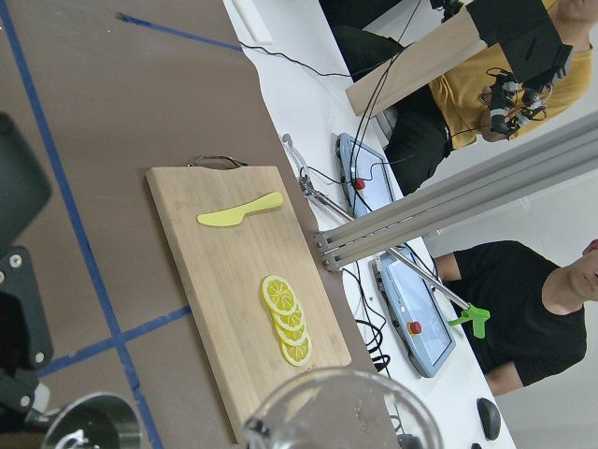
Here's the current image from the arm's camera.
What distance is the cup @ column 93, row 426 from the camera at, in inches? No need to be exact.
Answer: 8 inches
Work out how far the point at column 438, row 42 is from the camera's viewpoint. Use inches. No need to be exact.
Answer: 46 inches
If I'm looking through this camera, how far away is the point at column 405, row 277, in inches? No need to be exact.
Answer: 43 inches
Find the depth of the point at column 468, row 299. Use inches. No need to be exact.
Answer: 58 inches
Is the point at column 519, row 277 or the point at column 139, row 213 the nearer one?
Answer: the point at column 139, row 213
